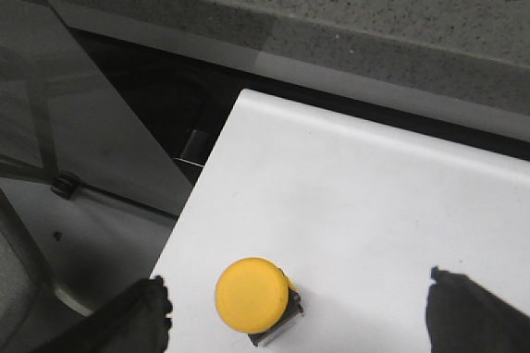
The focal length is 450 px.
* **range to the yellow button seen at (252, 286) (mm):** 233
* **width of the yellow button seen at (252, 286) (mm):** 37
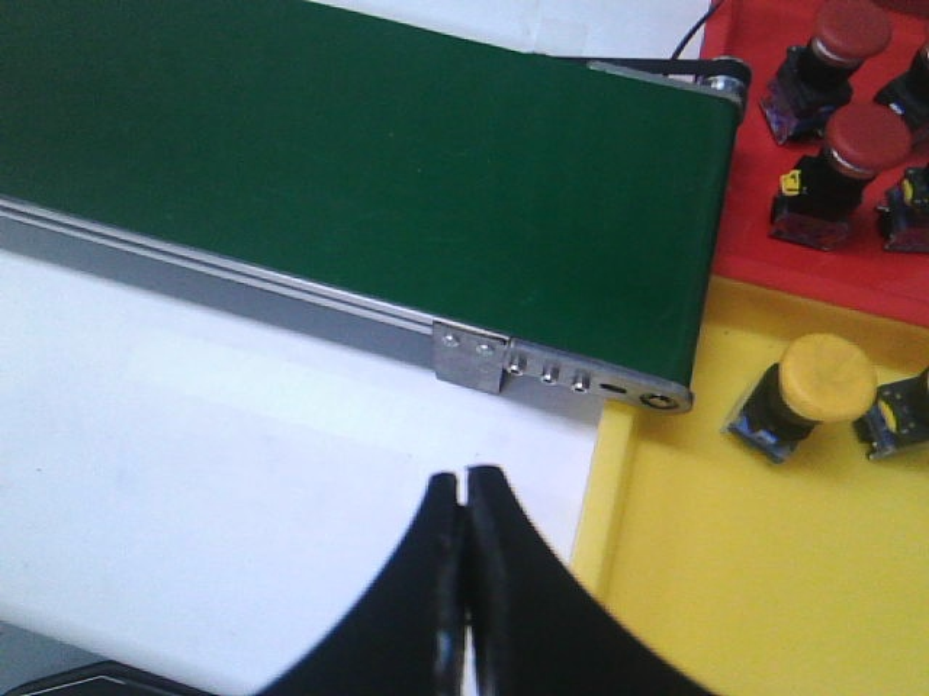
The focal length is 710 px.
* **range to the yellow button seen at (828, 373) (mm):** 290
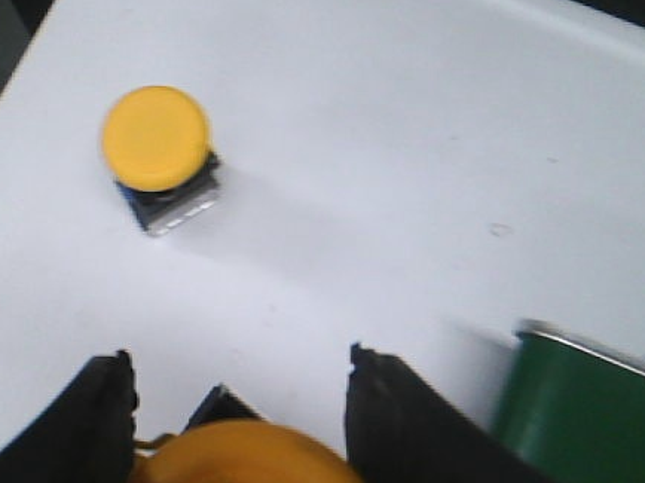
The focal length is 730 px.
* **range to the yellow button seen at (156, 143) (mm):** 250
